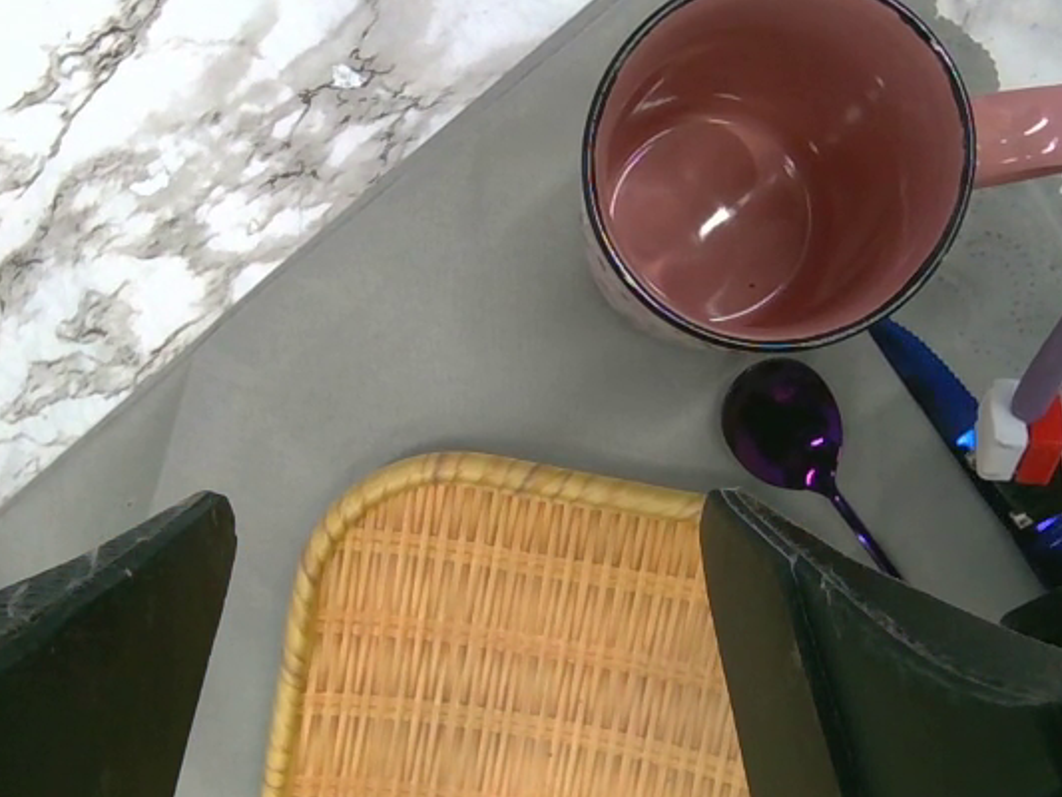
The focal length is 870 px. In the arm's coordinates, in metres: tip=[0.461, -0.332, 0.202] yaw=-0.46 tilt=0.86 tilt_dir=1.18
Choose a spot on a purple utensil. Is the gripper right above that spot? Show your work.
Purple utensil: pixel (782, 425)
Spot straight below the gripper: (525, 443)
Offset right in the picture ≈ 0.088 m
Offset up in the picture ≈ 0.008 m
Picture right, in the arm's axes = (cos(yaw), sin(yaw)) = (cos(-0.46), sin(-0.46)) = (0.896, -0.444)
Picture up, in the arm's axes = (-sin(yaw), cos(yaw)) = (0.444, 0.896)
Move = offset right × picture right + offset up × picture up = 0.088 × (0.896, -0.444) + 0.008 × (0.444, 0.896) = (0.082, -0.032) m
Goal = tip + move = (0.461, -0.332) + (0.082, -0.032) = (0.543, -0.364) m
Length of the move = √(0.082² + (-0.032)²) = 0.088 m
Lined up (within 0.02 m)? 0.088 ≥ 0.02, so no
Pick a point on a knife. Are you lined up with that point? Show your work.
Knife: pixel (1047, 550)
Spot straight below the gripper: (525, 443)
Offset right in the picture ≈ 0.185 m
Offset up in the picture ≈ -0.038 m
Picture right, in the arm's axes = (cos(yaw), sin(yaw)) = (cos(-0.46), sin(-0.46)) = (0.896, -0.444)
Picture up, in the arm's axes = (-sin(yaw), cos(yaw)) = (0.444, 0.896)
Move = offset right × picture right + offset up × picture up = 0.185 × (0.896, -0.444) + (-0.038) × (0.444, 0.896) = (0.149, -0.116) m
Goal = tip + move = (0.461, -0.332) + (0.149, -0.116) = (0.610, -0.448) m
Length of the move = √(0.149² + (-0.116)²) = 0.189 m
Lined up (within 0.02 m)? 0.189 ≥ 0.02, so no
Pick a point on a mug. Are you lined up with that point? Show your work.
Mug: pixel (794, 146)
Spot straight below the gripper: (525, 443)
Offset right in the picture ≈ 0.093 m
Offset up in the picture ≈ 0.103 m
Picture right, in the arm's axes = (cos(yaw), sin(yaw)) = (cos(-0.46), sin(-0.46)) = (0.896, -0.444)
Picture up, in the arm's axes = (-sin(yaw), cos(yaw)) = (0.444, 0.896)
Move = offset right × picture right + offset up × picture up = 0.093 × (0.896, -0.444) + 0.103 × (0.444, 0.896) = (0.129, 0.051) m
Goal = tip + move = (0.461, -0.332) + (0.129, 0.051) = (0.590, -0.281) m
Length of the move = √(0.129² + 0.051²) = 0.139 m
Lined up (within 0.02 m)? 0.139 ≥ 0.02, so no
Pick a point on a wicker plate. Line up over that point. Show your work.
Wicker plate: pixel (501, 734)
Spot straight below the gripper: (525, 443)
Offset right in the picture ≈ -0.010 m
Offset up in the picture ≈ -0.109 m
Picture right, in the arm's axes = (cos(yaw), sin(yaw)) = (cos(-0.46), sin(-0.46)) = (0.896, -0.444)
Picture up, in the arm's axes = (-sin(yaw), cos(yaw)) = (0.444, 0.896)
Move = offset right × picture right + offset up × picture up = -0.010 × (0.896, -0.444) + (-0.109) × (0.444, 0.896) = (-0.057, -0.093) m
Goal = tip + move = (0.461, -0.332) + (-0.057, -0.093) = (0.404, -0.425) m
Length of the move = √((-0.057)² + (-0.093)²) = 0.109 m
Lined up before moving (within 0.02 m)? 0.109 ≥ 0.02, so no
